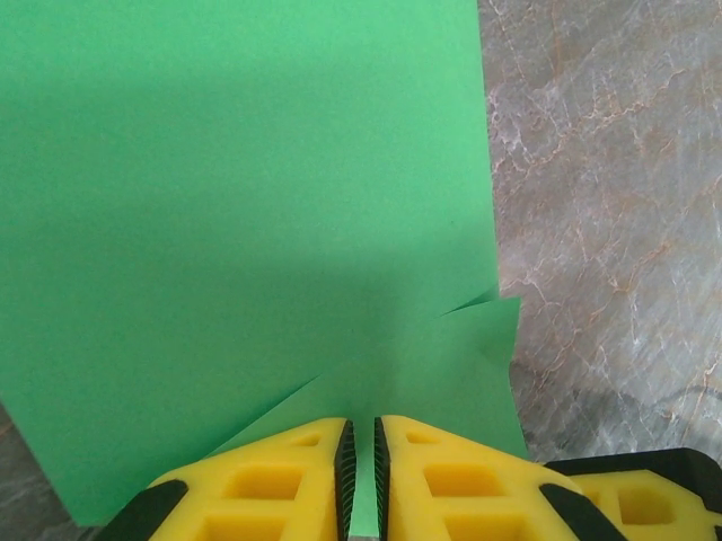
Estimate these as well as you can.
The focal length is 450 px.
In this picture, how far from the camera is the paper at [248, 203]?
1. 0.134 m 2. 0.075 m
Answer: 2.
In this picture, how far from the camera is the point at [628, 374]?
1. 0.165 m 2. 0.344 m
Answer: 1.
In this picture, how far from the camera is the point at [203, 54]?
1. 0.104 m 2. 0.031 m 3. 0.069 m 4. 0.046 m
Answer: 3.
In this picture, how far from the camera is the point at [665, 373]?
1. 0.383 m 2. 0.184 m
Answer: 2.
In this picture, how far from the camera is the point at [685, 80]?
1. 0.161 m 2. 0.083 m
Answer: 1.
